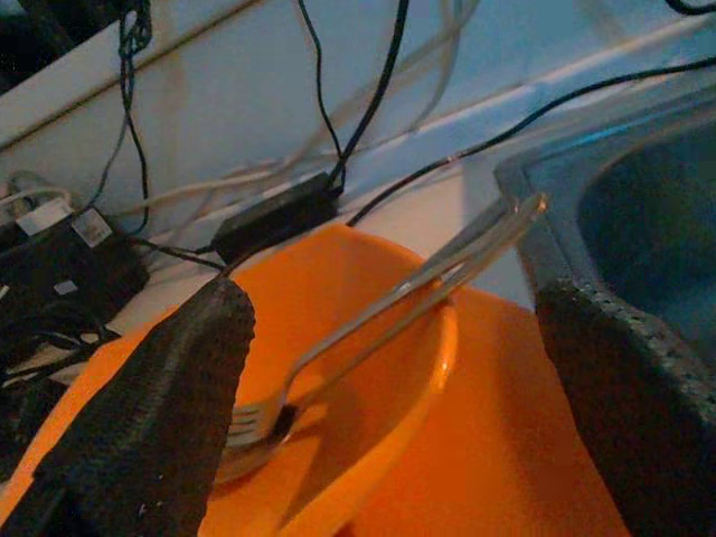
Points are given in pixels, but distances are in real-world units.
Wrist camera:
The estimated distance from the spot at pixel (648, 74) to the spot at pixel (470, 78) is 14.2 cm.
Of the spot at pixel (151, 331) and the spot at pixel (505, 67), the one farther from the camera is the spot at pixel (505, 67).
Of the spot at pixel (574, 290) and the spot at pixel (470, 78), the lower depth value goes to the spot at pixel (574, 290).
